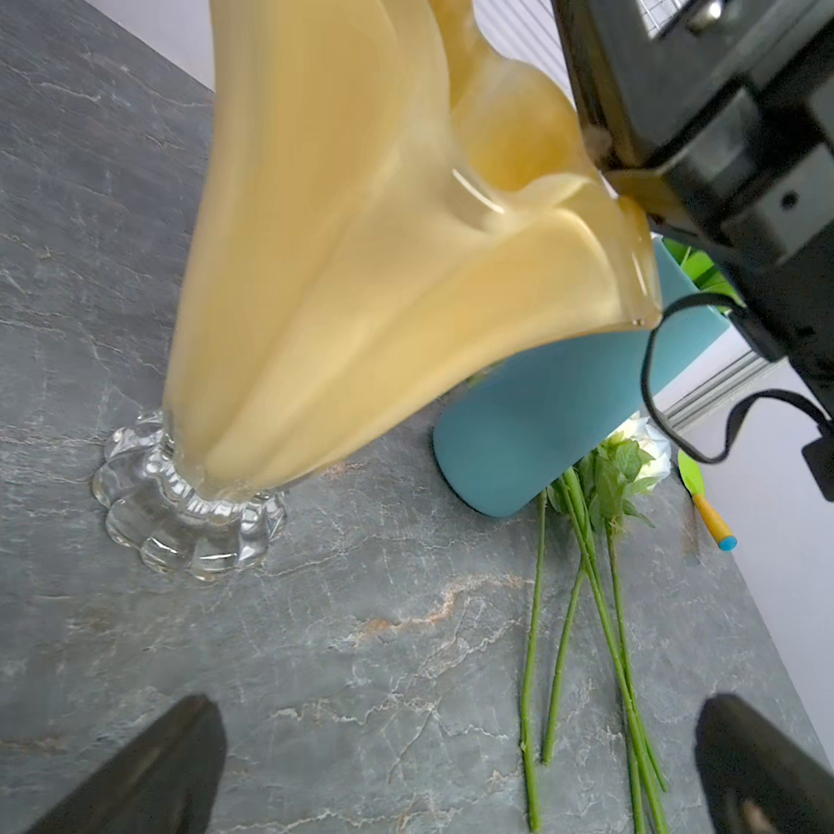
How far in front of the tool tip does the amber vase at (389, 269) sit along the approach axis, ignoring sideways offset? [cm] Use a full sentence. To be level with the amber vase at (389, 269), the gripper must still advance 5.5cm.
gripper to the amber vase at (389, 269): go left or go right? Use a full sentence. Relative to the end effector, the amber vase at (389, 269) falls on the left.
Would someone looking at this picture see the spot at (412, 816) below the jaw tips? Yes.
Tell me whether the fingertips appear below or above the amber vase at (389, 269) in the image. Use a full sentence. The fingertips appear below the amber vase at (389, 269) in the image.
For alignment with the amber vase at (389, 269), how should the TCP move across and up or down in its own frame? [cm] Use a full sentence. The in-plane displacement from the gripper axis to the amber vase at (389, 269) amounts to 1.4cm left and 6.9cm up.
